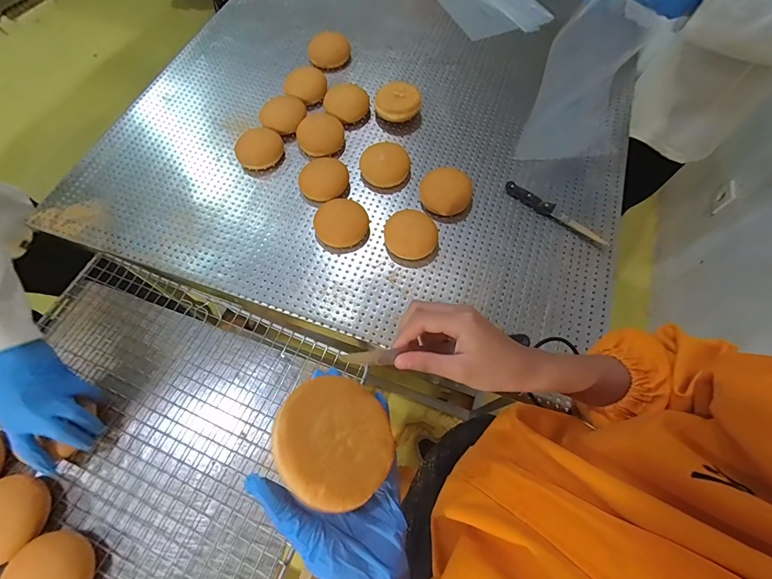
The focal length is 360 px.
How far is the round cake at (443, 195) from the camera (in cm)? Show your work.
Edges: (419, 192), (473, 192)
True size across the view ~ 10.5 cm
Size in pixels = 473 - 419 = 54 px
Distance from the camera = focal length * true size / size in pixels = 360 * 10.5 / 54 = 70.0 cm
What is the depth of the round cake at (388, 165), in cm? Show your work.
Edges: (359, 165), (411, 165)
True size across the view ~ 10.7 cm
Size in pixels = 411 - 359 = 52 px
Distance from the camera = focal length * true size / size in pixels = 360 * 10.7 / 52 = 74.1 cm
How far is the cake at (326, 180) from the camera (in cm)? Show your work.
Edges: (297, 180), (349, 180)
True size across the view ~ 10.4 cm
Size in pixels = 349 - 297 = 52 px
Distance from the camera = focal length * true size / size in pixels = 360 * 10.4 / 52 = 72.0 cm
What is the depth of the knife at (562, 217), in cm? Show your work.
Edges: (505, 186), (609, 242)
True size across the view ~ 22.3 cm
Size in pixels = sqrt((609 - 505)**2 + (242 - 186)**2) = 118 px
Distance from the camera = focal length * true size / size in pixels = 360 * 22.3 / 118 = 68.0 cm
